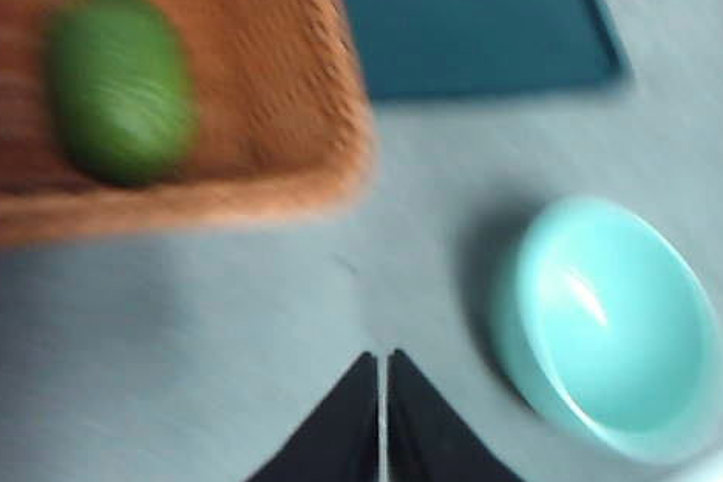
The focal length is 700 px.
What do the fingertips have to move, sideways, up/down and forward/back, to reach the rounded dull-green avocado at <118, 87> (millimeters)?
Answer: left: 97 / up: 21 / forward: 149
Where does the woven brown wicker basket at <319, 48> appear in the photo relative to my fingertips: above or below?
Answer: above
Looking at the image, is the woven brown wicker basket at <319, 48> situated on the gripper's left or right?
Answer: left
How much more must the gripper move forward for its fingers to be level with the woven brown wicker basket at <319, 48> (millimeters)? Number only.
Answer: 205
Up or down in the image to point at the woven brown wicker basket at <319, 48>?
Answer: up
